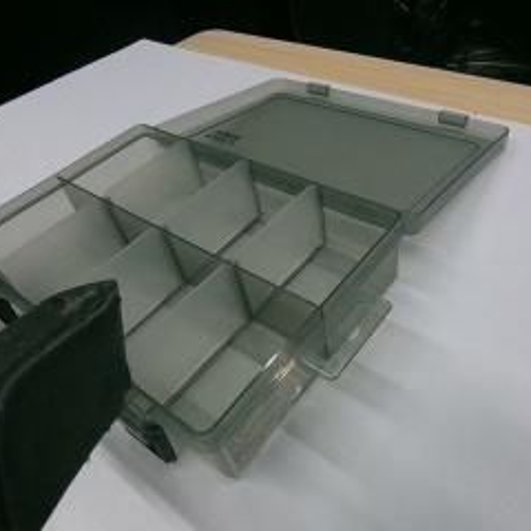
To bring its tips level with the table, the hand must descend 0.101 m.
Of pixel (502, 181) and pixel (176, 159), pixel (502, 181) is lower.
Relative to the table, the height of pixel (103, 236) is 0.022 m.
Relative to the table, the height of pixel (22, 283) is 0.027 m.
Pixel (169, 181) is 0.026 m above the table.
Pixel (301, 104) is 0.000 m above the table.
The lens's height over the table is 0.186 m.
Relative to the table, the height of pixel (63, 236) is 0.036 m.
